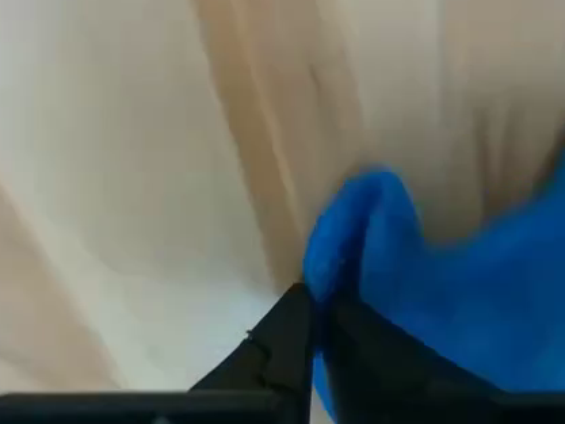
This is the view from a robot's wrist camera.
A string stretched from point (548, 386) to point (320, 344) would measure 3 inches.
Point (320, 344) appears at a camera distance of 4 inches.
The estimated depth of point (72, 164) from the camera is 3 inches.
